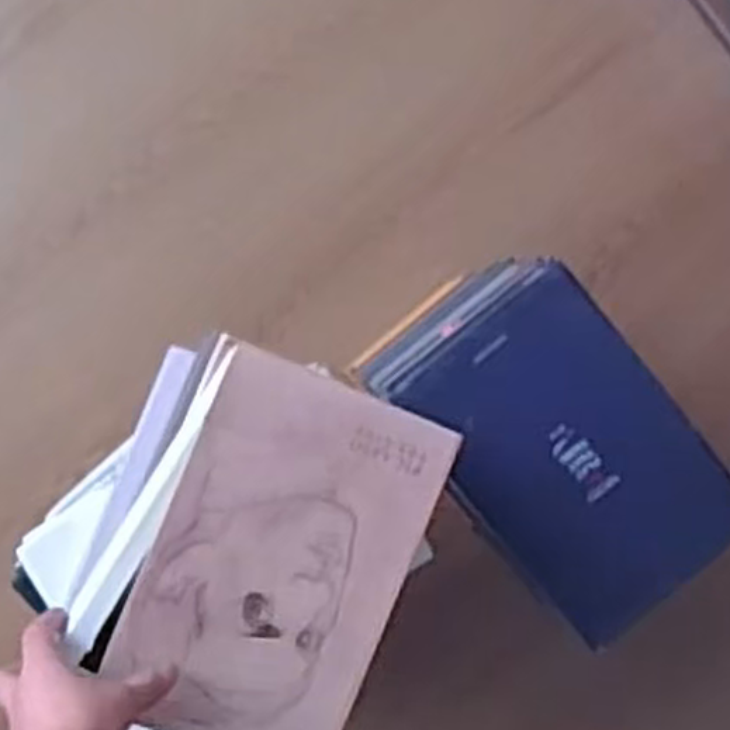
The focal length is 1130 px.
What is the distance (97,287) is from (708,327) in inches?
27.22

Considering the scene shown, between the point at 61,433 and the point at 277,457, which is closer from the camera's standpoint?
the point at 277,457

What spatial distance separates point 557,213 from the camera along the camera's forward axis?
50.65 inches

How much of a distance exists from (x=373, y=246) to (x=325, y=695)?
2.082 ft

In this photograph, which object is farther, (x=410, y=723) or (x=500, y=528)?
(x=410, y=723)

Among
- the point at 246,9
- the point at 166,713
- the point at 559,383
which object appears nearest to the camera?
the point at 166,713

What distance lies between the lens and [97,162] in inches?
46.78

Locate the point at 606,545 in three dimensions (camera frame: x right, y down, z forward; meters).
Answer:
(0.193, 0.144, 0.918)

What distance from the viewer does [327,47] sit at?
47.83 inches

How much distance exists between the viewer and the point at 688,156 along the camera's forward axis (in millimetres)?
1295

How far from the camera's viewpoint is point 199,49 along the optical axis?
3.887 feet

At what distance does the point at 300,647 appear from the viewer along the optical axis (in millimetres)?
714

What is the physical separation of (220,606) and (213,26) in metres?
0.712

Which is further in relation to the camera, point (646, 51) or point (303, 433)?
point (646, 51)

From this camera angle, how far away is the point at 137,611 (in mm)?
682

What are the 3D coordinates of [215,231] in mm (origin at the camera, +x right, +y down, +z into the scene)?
(-163, -146, 1222)

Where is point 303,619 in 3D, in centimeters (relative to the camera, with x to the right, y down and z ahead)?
(-3.9, 16.0, 71.4)

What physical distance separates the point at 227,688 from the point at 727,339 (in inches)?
32.49

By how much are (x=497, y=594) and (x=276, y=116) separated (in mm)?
587

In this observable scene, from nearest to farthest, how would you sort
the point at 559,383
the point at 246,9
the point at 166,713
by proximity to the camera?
the point at 166,713 < the point at 559,383 < the point at 246,9

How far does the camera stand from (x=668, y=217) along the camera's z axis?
4.268 feet

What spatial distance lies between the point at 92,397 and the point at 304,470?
57.7cm

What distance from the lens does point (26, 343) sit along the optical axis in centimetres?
120.0
